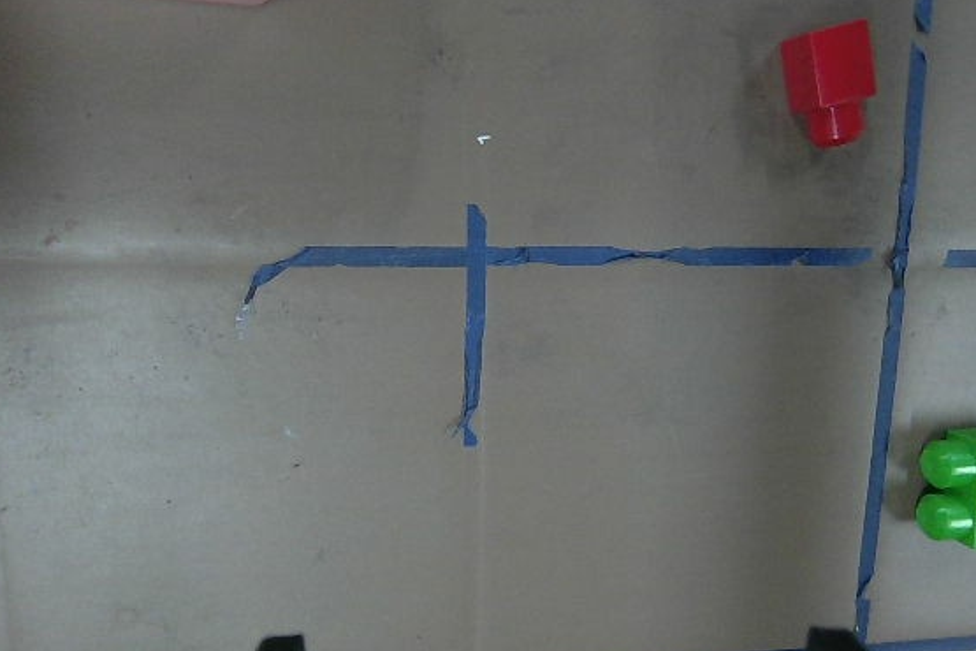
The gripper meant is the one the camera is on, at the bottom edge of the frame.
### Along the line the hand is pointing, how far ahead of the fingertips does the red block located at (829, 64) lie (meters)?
Along the gripper's pointing direction, the red block located at (829, 64) lies ahead of the fingertips by 0.26 meters.

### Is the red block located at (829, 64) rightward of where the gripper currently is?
Yes

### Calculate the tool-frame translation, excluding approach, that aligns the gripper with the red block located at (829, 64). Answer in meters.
The sideways and vertical offset from the gripper's axis to the red block located at (829, 64) is 0.15 meters right and 0.17 meters up.

